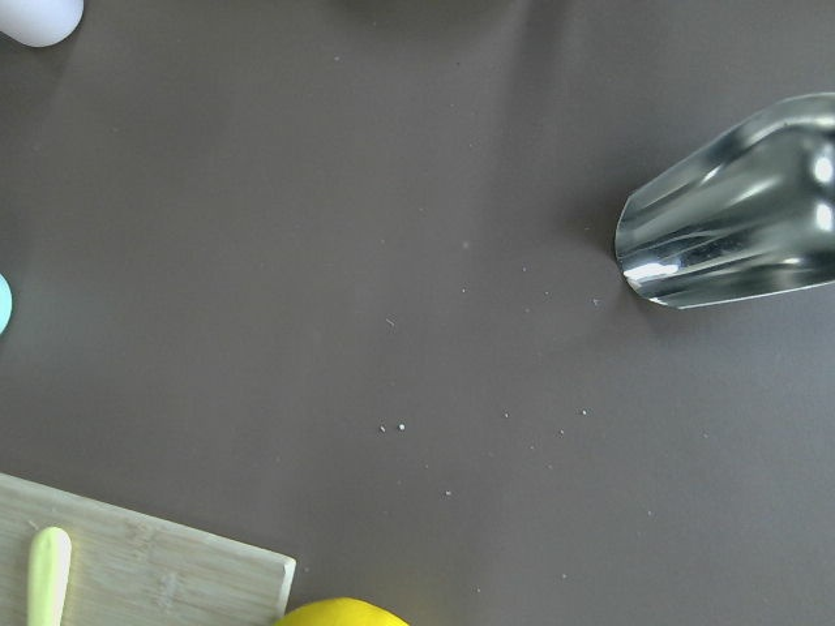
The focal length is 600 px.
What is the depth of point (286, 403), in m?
0.358
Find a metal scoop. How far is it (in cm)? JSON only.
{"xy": [732, 221], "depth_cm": 32.3}
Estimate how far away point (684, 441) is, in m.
0.333
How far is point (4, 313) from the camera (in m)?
0.381
